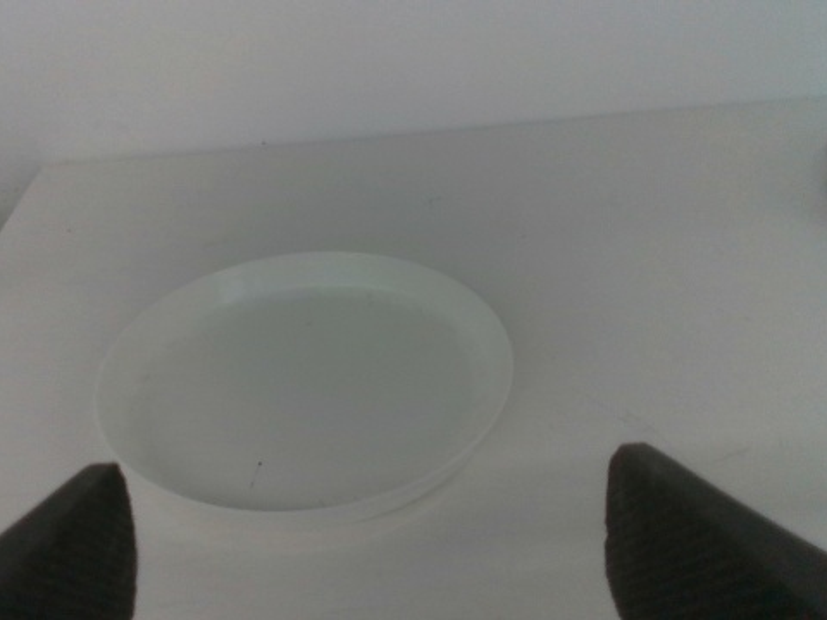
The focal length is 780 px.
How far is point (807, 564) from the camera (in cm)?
8.1
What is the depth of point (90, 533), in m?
0.100
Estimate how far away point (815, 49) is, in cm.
60.6
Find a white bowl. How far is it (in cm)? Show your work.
Location: (302, 379)
Endpoints: (105, 360), (506, 403)
Span in pixels = sqrt((506 - 105)^2 + (403 - 360)^2) = 403 px
Real span: about 18.6 cm
Distance from the camera = focal length * real span / span in pixels = 780 * 18.6 / 403 = 36.0 cm
